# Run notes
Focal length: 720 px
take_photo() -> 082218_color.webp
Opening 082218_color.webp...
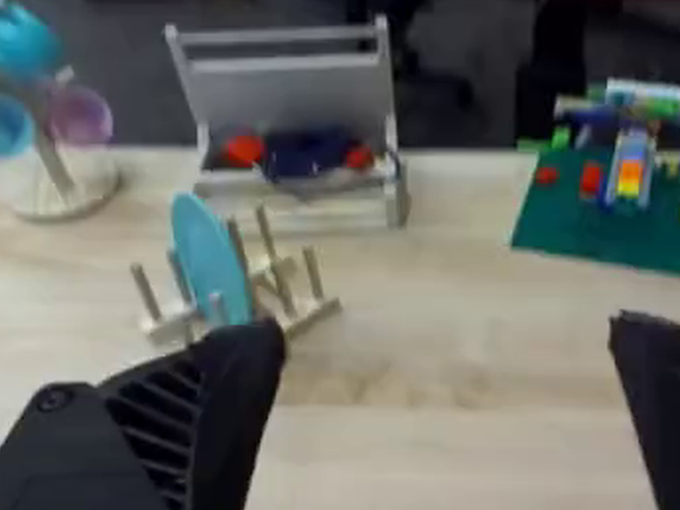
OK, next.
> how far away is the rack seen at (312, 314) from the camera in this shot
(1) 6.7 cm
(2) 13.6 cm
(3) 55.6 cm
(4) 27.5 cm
(3) 55.6 cm
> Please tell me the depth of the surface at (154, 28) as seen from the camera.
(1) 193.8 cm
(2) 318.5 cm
(2) 318.5 cm
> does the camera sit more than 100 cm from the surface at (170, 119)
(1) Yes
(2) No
(1) Yes
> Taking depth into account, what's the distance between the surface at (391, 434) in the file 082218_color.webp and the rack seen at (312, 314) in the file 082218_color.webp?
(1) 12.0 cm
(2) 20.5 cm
(1) 12.0 cm
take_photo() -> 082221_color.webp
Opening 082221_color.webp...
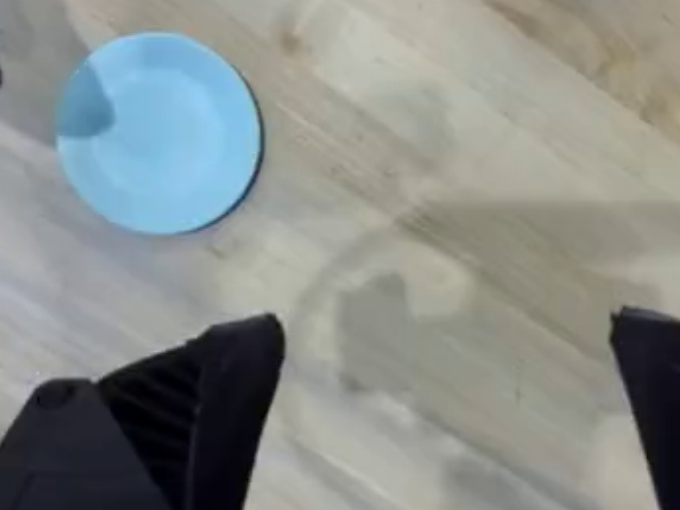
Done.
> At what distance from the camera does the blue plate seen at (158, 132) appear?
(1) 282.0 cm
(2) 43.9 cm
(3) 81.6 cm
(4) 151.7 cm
(2) 43.9 cm
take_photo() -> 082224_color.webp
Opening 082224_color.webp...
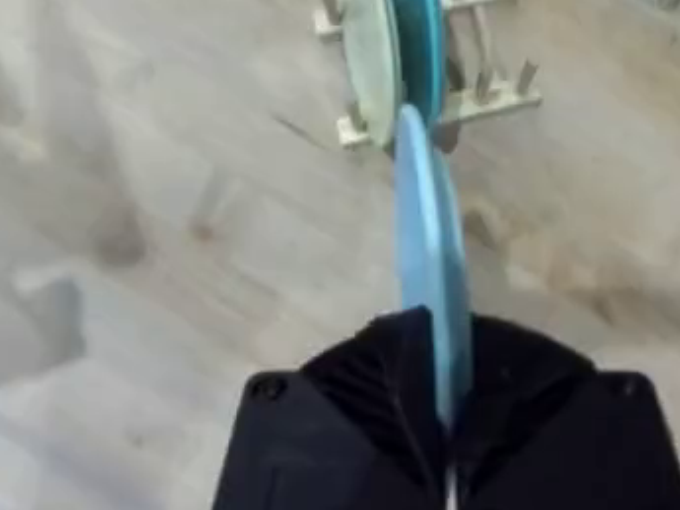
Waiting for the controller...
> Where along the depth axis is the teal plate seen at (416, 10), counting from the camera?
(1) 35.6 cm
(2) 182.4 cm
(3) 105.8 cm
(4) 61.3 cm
(1) 35.6 cm
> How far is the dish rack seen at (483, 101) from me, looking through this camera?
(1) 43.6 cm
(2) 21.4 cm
(1) 43.6 cm
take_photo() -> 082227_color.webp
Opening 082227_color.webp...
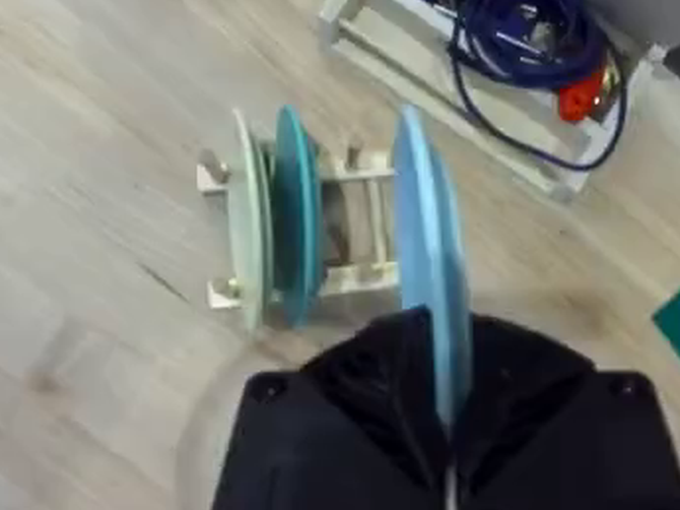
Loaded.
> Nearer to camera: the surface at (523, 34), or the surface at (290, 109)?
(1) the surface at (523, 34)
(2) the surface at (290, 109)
(2) the surface at (290, 109)
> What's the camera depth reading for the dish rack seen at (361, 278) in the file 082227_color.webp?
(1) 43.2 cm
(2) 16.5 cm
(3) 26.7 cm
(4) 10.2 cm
(1) 43.2 cm
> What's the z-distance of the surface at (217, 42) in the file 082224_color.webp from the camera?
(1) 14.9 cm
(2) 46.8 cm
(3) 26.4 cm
(2) 46.8 cm
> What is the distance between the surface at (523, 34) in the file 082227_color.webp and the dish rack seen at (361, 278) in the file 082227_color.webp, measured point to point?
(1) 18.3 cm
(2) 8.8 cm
(1) 18.3 cm
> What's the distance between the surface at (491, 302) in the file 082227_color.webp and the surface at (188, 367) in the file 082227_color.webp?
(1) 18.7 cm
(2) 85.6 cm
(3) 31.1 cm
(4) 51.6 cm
(1) 18.7 cm
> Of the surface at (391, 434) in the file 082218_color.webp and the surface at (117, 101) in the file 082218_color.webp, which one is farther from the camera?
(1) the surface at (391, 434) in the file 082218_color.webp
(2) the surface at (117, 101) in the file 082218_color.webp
(2) the surface at (117, 101) in the file 082218_color.webp
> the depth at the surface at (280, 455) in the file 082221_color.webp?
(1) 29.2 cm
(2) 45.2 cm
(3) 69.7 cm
(2) 45.2 cm
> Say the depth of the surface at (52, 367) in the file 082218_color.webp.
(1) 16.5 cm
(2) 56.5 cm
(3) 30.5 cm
(2) 56.5 cm
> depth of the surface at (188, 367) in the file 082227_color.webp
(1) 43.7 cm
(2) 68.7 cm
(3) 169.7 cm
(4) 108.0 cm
(1) 43.7 cm
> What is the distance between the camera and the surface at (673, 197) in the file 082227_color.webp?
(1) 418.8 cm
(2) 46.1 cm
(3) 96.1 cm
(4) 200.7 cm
(2) 46.1 cm
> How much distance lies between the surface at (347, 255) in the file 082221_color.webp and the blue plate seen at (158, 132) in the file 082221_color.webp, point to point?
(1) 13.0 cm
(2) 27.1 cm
(1) 13.0 cm
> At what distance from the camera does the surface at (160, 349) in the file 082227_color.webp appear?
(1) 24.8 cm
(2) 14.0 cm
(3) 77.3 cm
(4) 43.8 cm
(4) 43.8 cm
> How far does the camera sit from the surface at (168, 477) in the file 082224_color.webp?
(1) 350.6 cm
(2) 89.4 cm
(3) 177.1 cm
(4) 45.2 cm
(4) 45.2 cm
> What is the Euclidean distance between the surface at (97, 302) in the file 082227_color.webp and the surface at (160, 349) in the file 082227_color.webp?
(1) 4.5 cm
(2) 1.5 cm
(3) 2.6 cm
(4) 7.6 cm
(1) 4.5 cm
